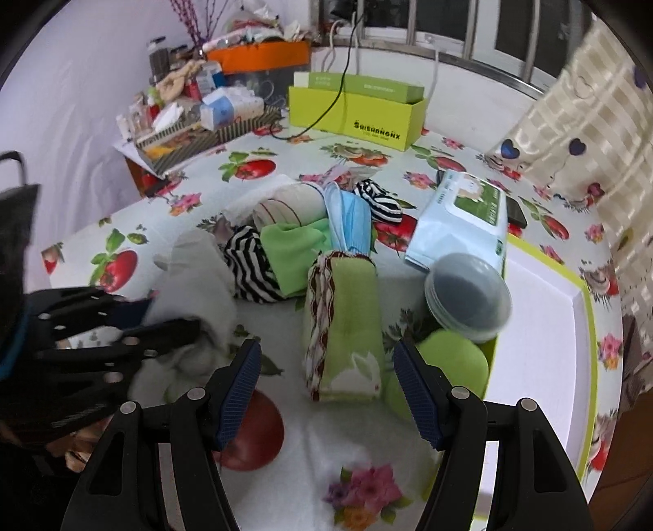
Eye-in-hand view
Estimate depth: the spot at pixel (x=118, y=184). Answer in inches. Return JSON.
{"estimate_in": 30.0}
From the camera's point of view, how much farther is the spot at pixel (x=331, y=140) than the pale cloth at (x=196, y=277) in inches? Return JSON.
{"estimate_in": 10.9}
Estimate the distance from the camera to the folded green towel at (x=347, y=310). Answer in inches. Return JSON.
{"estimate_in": 6.7}
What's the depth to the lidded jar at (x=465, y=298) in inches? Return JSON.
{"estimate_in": 6.3}
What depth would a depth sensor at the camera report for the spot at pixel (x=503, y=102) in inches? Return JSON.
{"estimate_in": 13.1}
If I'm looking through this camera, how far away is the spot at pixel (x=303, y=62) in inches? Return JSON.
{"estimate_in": 19.9}
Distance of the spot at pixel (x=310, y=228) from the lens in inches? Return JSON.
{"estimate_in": 9.4}
